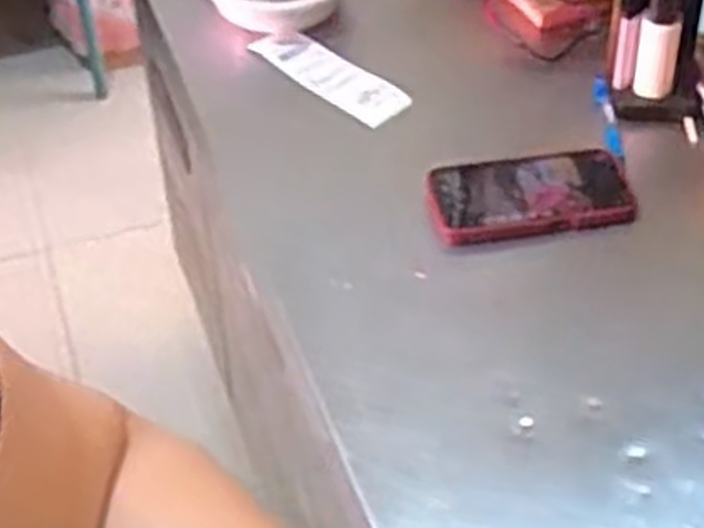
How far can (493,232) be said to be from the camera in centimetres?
88.7

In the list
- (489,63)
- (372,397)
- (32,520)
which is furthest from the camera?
(489,63)

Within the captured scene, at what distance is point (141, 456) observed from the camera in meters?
0.426

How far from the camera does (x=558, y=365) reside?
80.2 centimetres

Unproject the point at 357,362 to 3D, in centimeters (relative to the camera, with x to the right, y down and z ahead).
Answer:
(0.6, 7.1, 80.3)

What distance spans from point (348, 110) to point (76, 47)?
1177mm

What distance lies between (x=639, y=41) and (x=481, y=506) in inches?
17.63

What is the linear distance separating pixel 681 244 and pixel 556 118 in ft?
0.577

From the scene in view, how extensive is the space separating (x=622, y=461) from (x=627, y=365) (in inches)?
3.21

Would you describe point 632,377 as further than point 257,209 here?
No

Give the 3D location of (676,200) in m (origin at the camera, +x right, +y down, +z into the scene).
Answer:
(0.276, -0.053, 0.896)

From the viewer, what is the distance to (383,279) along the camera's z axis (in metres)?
0.860

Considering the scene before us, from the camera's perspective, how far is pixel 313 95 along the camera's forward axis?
1.005 meters

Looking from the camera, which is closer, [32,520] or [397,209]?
[32,520]

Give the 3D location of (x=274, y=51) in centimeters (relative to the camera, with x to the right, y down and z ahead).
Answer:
(-7.2, -20.4, 105.3)

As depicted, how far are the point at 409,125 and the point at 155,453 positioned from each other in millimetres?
598

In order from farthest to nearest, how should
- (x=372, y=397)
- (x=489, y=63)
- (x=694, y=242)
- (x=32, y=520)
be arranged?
(x=489, y=63) → (x=694, y=242) → (x=372, y=397) → (x=32, y=520)

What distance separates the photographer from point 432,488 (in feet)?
2.411

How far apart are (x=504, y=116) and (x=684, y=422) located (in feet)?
1.109

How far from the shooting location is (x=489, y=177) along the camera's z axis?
90.9 centimetres

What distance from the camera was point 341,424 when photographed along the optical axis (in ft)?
2.504

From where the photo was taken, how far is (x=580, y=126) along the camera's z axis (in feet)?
3.126
